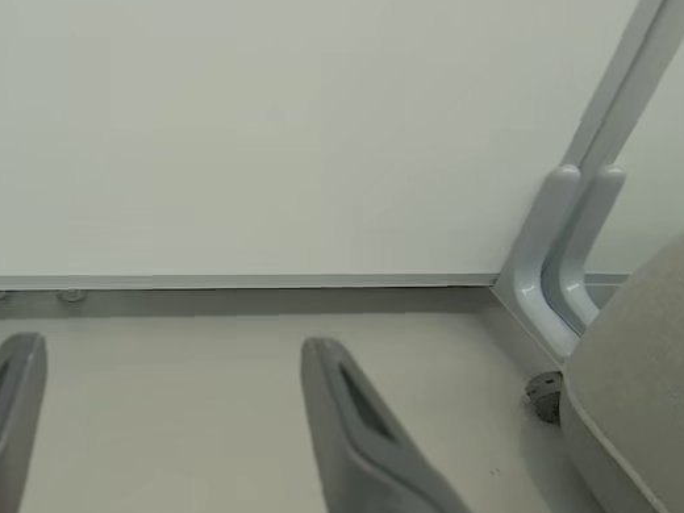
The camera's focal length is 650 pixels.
**Question:** For this image, is the camera closer to the spot at pixel (496, 141) or not, when compared with the spot at pixel (209, 116)? Return a boolean.
**Answer:** False

**Question:** For this image, is the camera closer to the spot at pixel (424, 83) or not, when compared with the spot at pixel (579, 200)? Return a boolean.
**Answer:** True

**Question:** For this image, is the camera closer to the spot at pixel (287, 19) or not, when compared with the spot at pixel (73, 312)? Return a boolean.
**Answer:** True

**Question:** Work out how far the spot at pixel (455, 65) is from the camera's viewpoint. Report lengths in inches. Roughly is fine. Write numbers in words.
**Answer:** Twenty-nine inches

**Question:** How much is the distance from the spot at pixel (209, 116) to the spot at pixel (496, 141) in inches? Roughly is fine. Write numbers in words.
**Answer:** Thirteen inches

**Question:** What is the Euclidean distance between the spot at pixel (579, 200) and the spot at pixel (73, 312) in inches? Roughly is fine. Write numbers in words.
**Answer:** Twenty-five inches

**Question:** Give me the direct distance from the spot at pixel (424, 83) to the spot at pixel (287, 19). Report lengths in inches. Roughly is fine. Write numbers in words.
**Answer:** Seven inches

